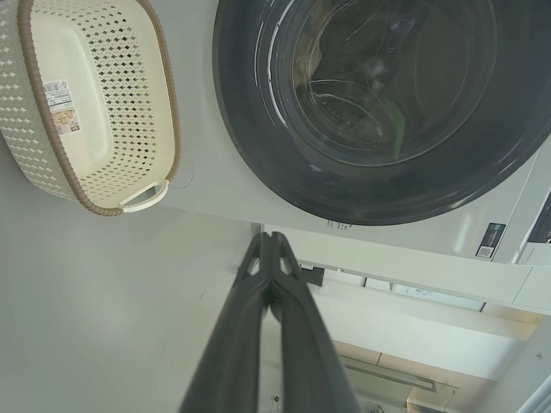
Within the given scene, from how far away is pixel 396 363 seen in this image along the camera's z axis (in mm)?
3633

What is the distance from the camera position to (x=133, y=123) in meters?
0.473

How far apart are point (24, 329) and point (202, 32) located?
52.6cm

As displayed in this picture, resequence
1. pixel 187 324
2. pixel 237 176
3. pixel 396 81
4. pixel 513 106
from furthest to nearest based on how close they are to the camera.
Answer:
pixel 187 324
pixel 237 176
pixel 396 81
pixel 513 106

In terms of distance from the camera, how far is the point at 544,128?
337 mm

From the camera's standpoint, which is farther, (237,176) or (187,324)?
(187,324)

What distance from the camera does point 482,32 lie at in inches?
13.44

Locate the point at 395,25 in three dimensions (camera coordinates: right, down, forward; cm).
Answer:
(17.2, -25.8, 38.6)

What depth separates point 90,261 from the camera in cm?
49.8

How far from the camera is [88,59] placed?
0.422 metres

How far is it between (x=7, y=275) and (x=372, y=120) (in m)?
0.578

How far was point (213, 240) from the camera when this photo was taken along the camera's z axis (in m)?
0.976

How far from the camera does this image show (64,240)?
442 millimetres

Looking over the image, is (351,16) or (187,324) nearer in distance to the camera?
(351,16)

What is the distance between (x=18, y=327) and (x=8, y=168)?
23.0 centimetres

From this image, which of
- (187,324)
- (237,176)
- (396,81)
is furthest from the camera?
(187,324)

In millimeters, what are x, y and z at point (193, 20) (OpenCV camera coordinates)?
(-127, -292, 419)

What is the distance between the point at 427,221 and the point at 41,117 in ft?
1.740

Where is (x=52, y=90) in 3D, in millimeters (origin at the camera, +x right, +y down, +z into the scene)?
(-321, -167, 379)

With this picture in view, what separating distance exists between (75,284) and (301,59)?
1.768ft

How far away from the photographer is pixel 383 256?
1.237m

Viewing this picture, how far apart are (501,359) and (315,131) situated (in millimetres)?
4056

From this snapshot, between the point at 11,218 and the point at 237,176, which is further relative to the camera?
the point at 237,176
